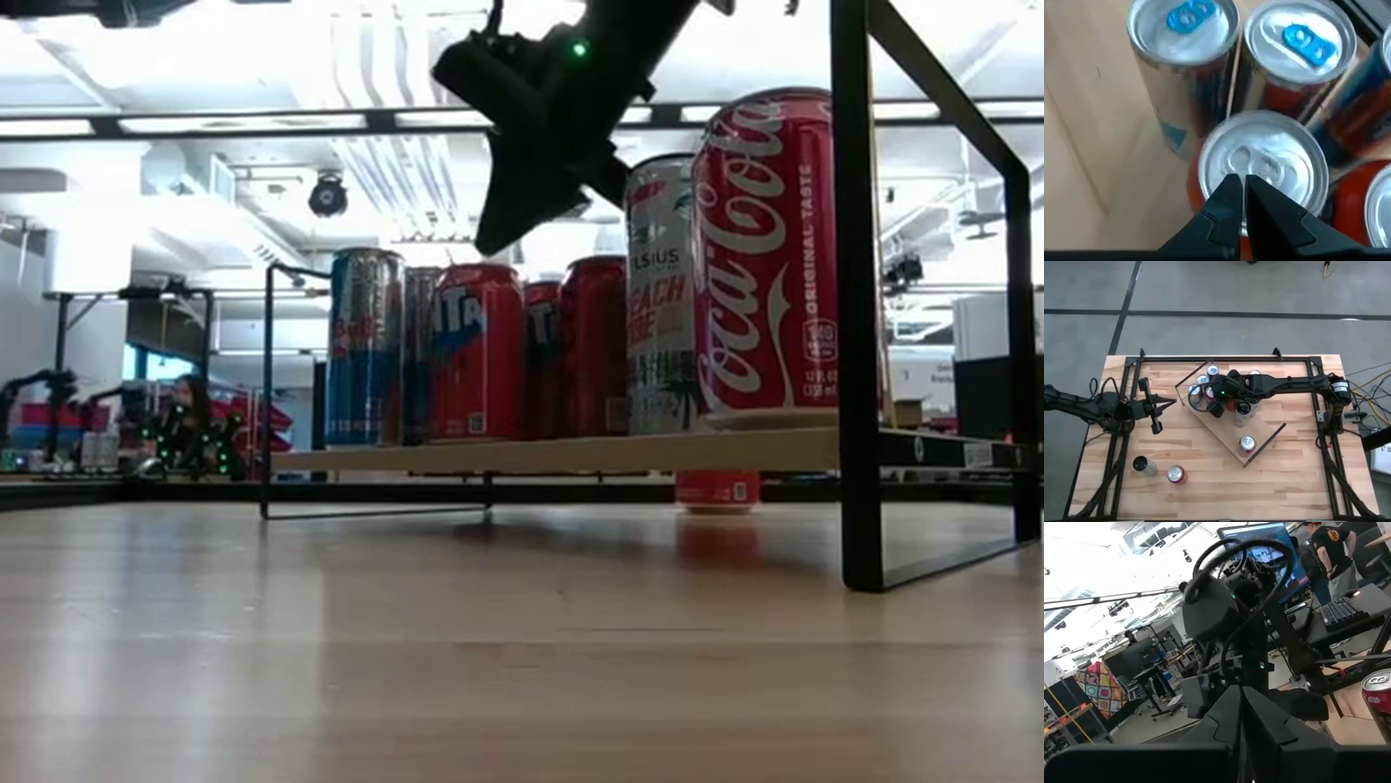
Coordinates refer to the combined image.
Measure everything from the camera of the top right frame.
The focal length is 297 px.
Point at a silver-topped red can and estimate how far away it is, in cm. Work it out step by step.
Location: (1264, 163)
Edge pixels: (1201, 149), (1328, 168)
Span in the image = sqrt((1328 - 1201)**2 + (168 - 149)**2) = 128 px
True span ~ 5.3 cm
Depth = focal length * true span / span in the image = 297 * 5.3 / 128 = 12.3 cm
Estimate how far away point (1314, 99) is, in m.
0.14
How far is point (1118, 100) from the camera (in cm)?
31.9
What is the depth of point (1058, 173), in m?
0.29
